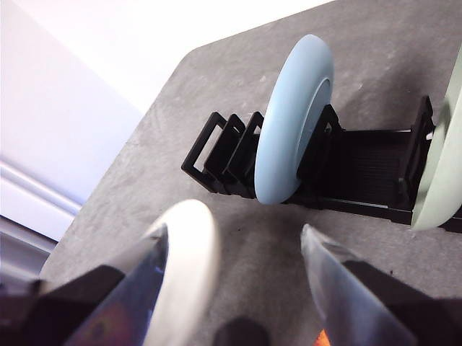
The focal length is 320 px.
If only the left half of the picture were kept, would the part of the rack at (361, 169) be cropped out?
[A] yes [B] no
[A]
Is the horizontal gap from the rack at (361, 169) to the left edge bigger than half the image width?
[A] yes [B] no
[A]
